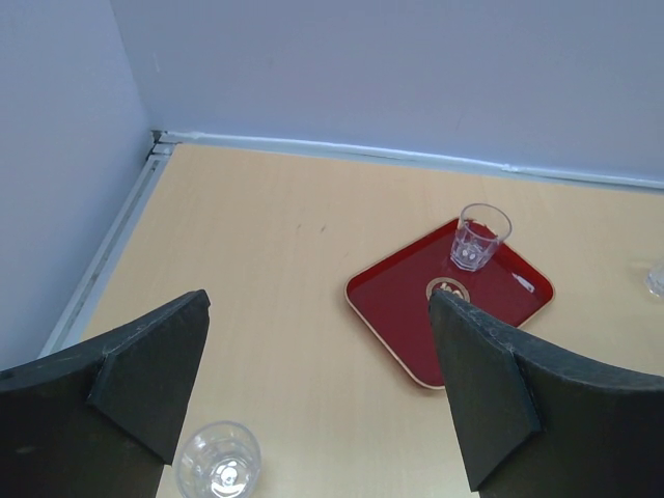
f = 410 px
the depth at the spot at (398, 481)? (in cm)
Roughly 37 cm.
the camera and the spot at (587, 469) less than 12 cm apart?
yes
From the camera, how far is the spot at (264, 333)? (in cm)
About 46 cm.
the camera and the spot at (7, 254) less than 93 cm apart?
yes
